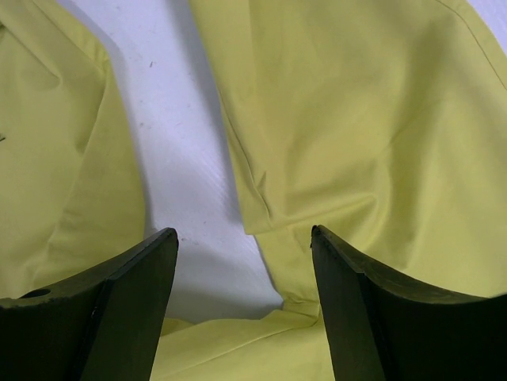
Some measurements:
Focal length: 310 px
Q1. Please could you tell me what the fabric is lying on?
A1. On a white surface.

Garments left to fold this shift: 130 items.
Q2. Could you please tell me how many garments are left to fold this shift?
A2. There are 130 items left to fold this shift.

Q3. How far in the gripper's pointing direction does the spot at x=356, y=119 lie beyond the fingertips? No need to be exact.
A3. 134mm

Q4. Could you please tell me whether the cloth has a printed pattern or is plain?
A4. The cloth is plain, with some creases and folds.

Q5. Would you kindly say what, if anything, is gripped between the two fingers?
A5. Nothing is gripped between the two fingers.

